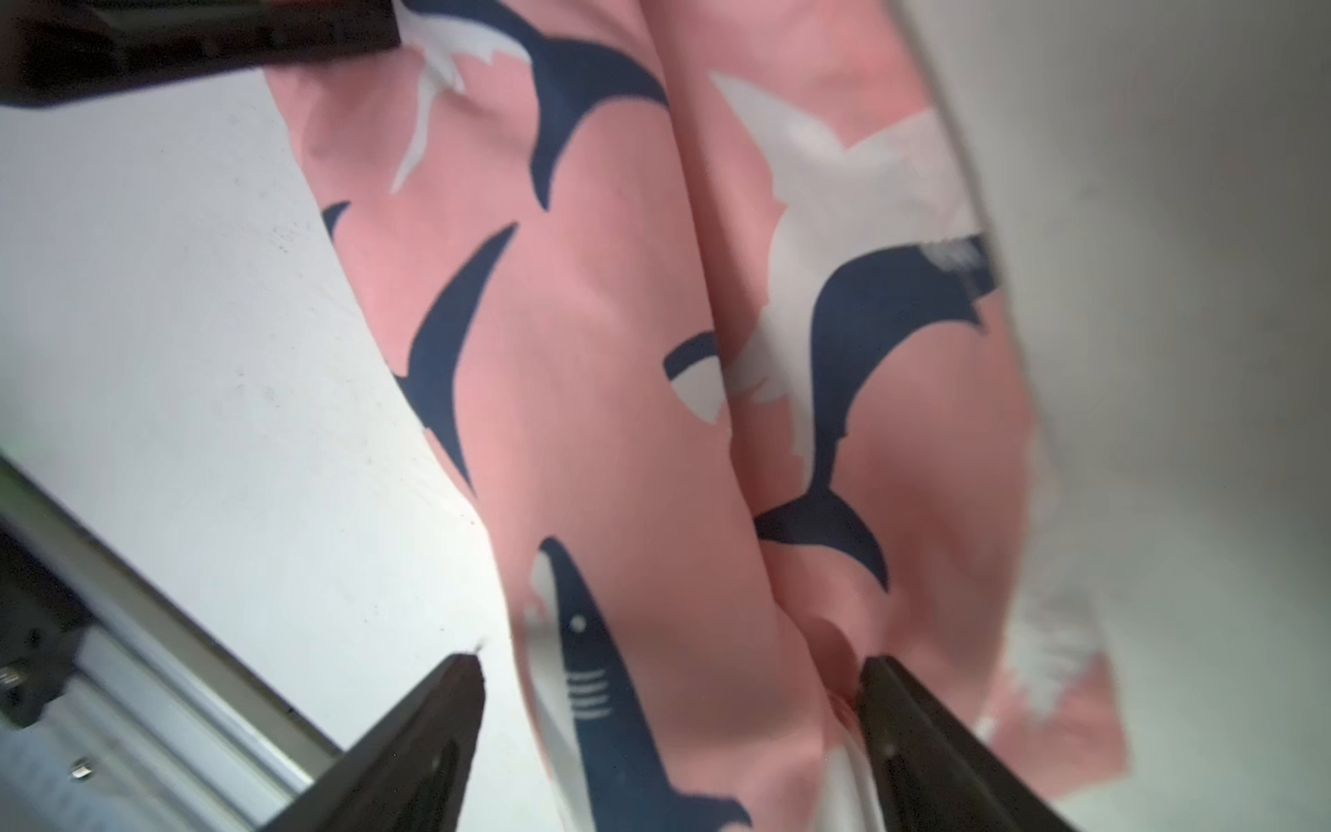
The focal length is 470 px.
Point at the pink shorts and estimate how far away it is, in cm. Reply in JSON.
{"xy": [649, 209], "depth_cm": 10.0}
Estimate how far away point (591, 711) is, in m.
0.10
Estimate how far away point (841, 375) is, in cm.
12.9
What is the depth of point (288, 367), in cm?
17.0
